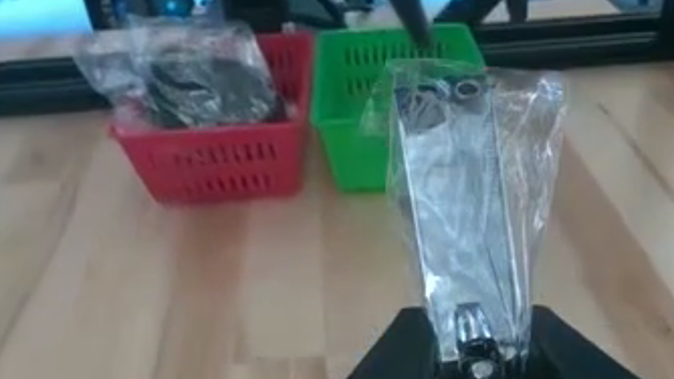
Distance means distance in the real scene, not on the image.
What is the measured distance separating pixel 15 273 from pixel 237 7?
0.252 meters

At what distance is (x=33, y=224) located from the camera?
42.9 centimetres

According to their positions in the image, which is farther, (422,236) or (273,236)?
(273,236)

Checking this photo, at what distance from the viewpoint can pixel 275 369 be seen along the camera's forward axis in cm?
30.4

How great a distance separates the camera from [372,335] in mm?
315

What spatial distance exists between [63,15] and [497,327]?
3762 millimetres

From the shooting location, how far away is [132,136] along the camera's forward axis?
39.0 cm

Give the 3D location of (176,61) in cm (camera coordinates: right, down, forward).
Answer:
(-10.1, -8.1, 44.0)

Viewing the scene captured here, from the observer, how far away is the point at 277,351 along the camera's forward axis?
313 mm

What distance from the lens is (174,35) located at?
0.469m

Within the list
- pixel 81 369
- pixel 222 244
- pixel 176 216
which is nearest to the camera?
pixel 81 369

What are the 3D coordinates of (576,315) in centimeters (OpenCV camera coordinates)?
(11.8, 6.2, 30.9)

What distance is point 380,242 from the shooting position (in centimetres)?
37.5

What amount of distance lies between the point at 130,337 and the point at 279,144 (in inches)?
5.38

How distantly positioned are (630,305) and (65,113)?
1.509ft

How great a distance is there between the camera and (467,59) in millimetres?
470

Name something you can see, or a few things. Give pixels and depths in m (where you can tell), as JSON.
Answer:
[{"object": "clear packet", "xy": [473, 190]}, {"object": "silvery nail clipper", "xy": [477, 361], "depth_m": 0.094}]

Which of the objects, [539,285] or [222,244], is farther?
[222,244]
